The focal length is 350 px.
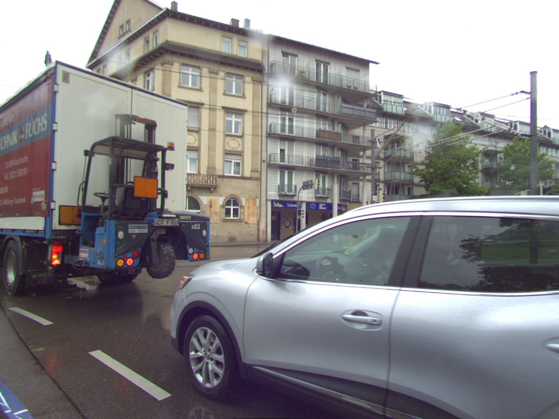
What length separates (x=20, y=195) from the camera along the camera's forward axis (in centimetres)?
617

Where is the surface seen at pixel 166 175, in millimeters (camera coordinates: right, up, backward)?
(-2234, 658, -6816)

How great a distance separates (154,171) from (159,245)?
1735mm

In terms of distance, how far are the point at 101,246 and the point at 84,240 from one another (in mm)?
732

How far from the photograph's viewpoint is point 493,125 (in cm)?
1598

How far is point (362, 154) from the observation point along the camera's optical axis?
139 ft

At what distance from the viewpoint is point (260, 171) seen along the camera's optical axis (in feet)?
104

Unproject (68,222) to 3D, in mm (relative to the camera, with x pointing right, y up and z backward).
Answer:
(-3312, -201, -5371)

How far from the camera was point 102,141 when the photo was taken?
17.1ft

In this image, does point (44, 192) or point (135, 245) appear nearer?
point (135, 245)

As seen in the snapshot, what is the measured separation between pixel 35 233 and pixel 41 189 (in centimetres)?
75

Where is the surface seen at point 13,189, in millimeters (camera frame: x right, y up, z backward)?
(-4989, 365, -6382)

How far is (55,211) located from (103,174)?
975 millimetres

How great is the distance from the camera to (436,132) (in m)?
41.8

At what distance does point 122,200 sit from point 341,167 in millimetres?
33146

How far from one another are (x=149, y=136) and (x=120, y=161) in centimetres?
82

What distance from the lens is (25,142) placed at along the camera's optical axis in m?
6.16

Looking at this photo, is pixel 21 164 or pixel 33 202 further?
pixel 21 164

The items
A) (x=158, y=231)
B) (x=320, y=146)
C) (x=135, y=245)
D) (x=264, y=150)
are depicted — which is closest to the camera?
(x=135, y=245)

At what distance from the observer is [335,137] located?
3518cm

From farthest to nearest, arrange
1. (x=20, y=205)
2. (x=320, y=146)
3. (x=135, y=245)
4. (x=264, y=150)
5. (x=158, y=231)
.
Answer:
(x=320, y=146) → (x=264, y=150) → (x=20, y=205) → (x=158, y=231) → (x=135, y=245)

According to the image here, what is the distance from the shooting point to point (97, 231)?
4827mm
